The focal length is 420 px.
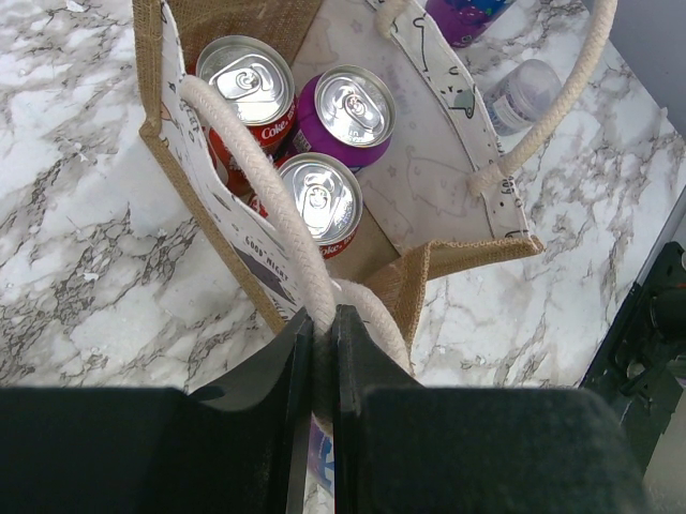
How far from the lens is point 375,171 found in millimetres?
341

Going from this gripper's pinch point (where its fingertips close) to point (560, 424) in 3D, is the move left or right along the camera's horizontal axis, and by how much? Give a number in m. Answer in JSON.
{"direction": "right", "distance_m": 0.024}

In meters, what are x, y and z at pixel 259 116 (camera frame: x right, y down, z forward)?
(-0.048, -0.081, 0.231)

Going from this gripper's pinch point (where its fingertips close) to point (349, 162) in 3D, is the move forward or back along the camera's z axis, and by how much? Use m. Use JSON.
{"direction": "forward", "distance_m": 0.108}

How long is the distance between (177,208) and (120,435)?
0.31 m

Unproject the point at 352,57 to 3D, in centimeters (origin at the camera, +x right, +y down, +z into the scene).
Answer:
(0.3, -13.8, 28.1)

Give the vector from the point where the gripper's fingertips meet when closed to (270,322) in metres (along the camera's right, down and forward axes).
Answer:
(-0.052, 0.028, 0.177)

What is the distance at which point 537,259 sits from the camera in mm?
445

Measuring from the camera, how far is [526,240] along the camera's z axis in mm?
234

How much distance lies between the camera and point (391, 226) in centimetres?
35.8

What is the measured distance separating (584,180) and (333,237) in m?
0.40

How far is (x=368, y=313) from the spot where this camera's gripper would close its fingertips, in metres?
0.03

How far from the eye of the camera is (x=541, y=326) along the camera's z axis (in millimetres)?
433

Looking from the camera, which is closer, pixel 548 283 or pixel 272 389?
pixel 272 389

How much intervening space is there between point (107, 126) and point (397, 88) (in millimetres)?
213

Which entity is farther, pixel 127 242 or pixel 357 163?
pixel 127 242

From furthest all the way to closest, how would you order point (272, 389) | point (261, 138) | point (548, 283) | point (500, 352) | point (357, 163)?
point (548, 283), point (500, 352), point (357, 163), point (261, 138), point (272, 389)

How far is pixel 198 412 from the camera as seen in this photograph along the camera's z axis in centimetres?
3.4

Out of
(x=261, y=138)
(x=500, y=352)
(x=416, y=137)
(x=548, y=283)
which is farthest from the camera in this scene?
(x=548, y=283)

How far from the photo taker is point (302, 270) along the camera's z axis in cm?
12.0

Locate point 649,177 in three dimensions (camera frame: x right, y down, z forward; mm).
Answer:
(393, -111, 540)

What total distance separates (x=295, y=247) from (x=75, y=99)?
11.11 inches

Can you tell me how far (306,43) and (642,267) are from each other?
470 millimetres

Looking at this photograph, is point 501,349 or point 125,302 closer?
point 125,302

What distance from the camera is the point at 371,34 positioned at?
25.9cm

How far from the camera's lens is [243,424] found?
4.3 centimetres

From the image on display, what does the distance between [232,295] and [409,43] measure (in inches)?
8.38
